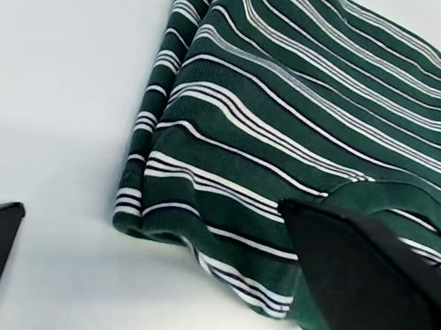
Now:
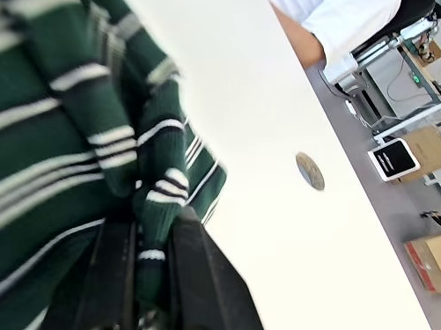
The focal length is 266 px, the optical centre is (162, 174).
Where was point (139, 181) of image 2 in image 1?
moved
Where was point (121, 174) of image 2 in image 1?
moved
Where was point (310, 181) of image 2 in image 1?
out of view
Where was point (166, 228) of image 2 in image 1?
moved
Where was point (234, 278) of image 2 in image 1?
on the gripper
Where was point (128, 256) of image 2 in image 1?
on the gripper
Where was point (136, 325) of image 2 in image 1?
on the gripper
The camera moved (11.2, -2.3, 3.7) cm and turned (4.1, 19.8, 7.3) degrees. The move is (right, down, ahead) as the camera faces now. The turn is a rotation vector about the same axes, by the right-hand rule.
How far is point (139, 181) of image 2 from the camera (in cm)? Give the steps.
Match in image 1: it moved, so can't triangulate
Estimated depth ~ 8.0 cm
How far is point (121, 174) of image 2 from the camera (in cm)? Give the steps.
Match in image 1: it moved, so can't triangulate
Estimated depth ~ 8.1 cm
